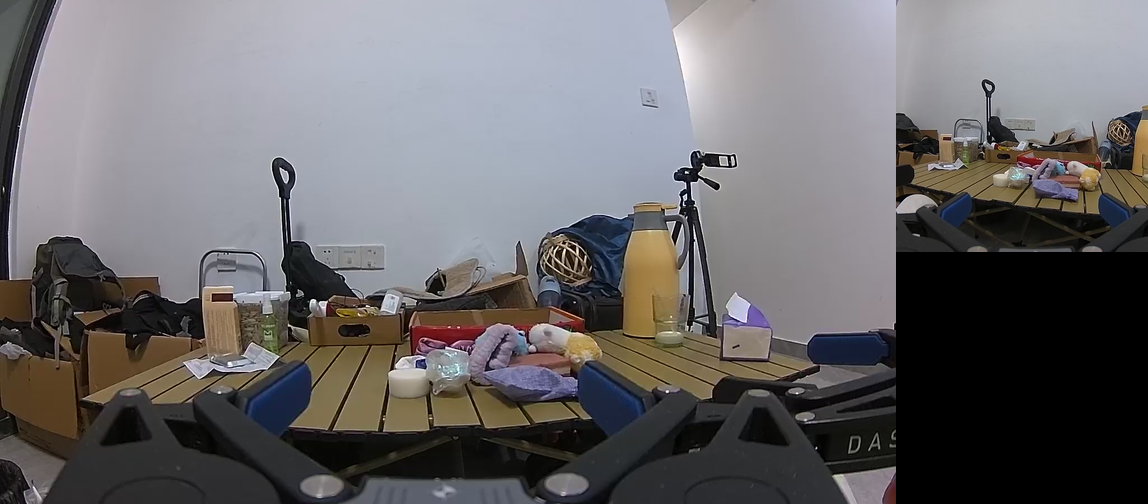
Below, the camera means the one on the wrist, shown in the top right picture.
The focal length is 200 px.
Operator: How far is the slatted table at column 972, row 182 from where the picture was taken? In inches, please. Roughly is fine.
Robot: Roughly 25 inches from the viewpoint.
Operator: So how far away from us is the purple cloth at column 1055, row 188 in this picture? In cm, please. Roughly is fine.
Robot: The purple cloth at column 1055, row 188 sits about 50 centimetres away.
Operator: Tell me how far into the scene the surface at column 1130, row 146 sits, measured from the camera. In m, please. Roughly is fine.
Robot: The surface at column 1130, row 146 sits about 1.16 metres away.
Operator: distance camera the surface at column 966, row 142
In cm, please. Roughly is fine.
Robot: It's roughly 94 centimetres from the lens.
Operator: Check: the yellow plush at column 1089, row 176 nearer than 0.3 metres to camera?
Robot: no
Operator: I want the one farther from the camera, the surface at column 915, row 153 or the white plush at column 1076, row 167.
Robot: The farther one is the surface at column 915, row 153.
